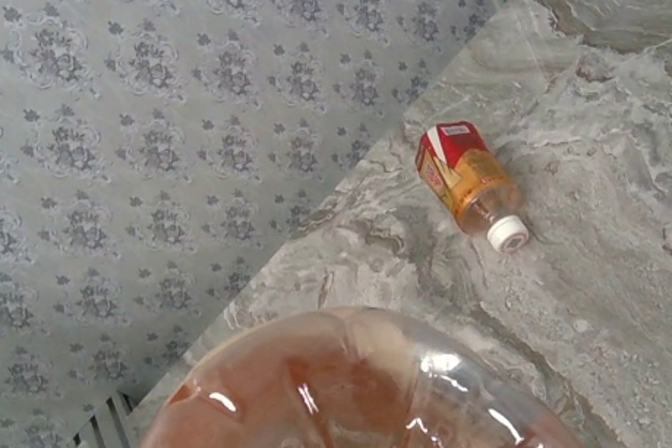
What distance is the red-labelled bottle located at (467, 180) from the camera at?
47.9 cm
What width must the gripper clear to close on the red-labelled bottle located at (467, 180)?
5.7 cm
